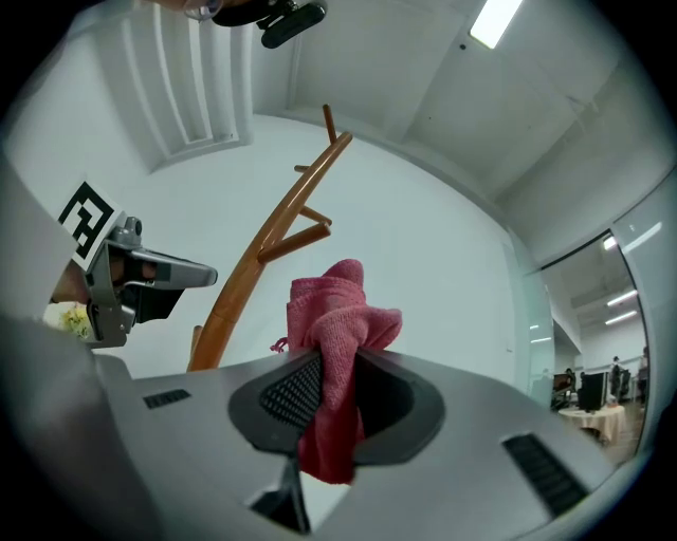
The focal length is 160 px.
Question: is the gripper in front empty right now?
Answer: no, it's holding something

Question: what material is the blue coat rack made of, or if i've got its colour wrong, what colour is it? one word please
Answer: brown

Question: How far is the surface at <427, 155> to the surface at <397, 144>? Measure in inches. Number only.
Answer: 14.5

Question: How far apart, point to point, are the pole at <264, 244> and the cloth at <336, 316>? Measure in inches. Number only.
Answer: 5.2

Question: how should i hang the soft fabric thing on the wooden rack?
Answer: lift it above one of the pegs, drape it over, then open the jaws gently.

